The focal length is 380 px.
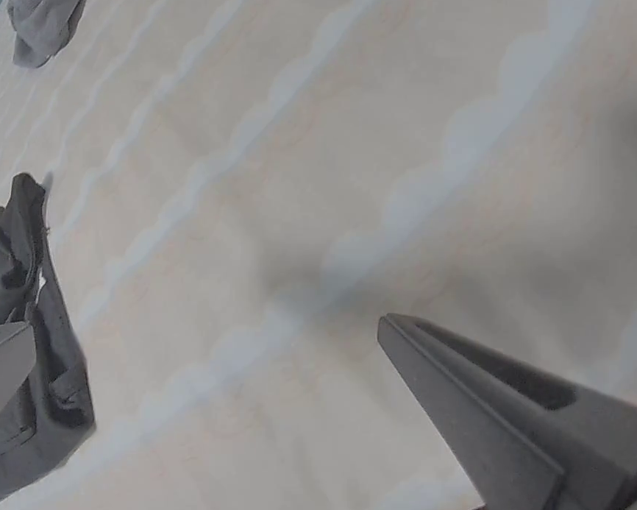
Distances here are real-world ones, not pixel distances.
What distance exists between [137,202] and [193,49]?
9.6 centimetres

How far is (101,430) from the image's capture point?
18.0 centimetres

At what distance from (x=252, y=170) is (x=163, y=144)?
68 mm

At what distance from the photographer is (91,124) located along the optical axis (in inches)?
9.30

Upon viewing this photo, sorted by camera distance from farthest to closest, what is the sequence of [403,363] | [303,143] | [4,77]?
1. [4,77]
2. [303,143]
3. [403,363]

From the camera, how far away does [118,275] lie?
19.2 centimetres

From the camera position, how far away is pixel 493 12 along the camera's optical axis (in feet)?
0.377

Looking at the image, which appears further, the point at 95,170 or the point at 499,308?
the point at 95,170

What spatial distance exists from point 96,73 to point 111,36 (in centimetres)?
3.7

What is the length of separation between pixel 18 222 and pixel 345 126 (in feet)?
0.886

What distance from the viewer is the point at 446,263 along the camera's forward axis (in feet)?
0.392

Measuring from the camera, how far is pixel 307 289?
140 millimetres

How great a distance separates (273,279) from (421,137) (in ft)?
0.236

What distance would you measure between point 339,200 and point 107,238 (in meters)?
0.144

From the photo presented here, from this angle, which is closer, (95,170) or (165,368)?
(165,368)

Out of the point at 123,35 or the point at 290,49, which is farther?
the point at 123,35

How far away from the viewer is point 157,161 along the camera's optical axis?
0.625 feet

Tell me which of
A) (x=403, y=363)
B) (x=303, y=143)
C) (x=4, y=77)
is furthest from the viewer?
(x=4, y=77)

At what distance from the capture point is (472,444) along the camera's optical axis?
0.076 metres

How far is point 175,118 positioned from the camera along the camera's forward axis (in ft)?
0.618

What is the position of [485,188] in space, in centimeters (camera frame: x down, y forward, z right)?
(-1.7, 11.6, 5.0)

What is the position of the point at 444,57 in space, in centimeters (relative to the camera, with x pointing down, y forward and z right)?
(-6.4, 12.3, 4.7)

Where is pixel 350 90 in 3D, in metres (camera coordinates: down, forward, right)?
(-0.061, 0.140, 0.014)
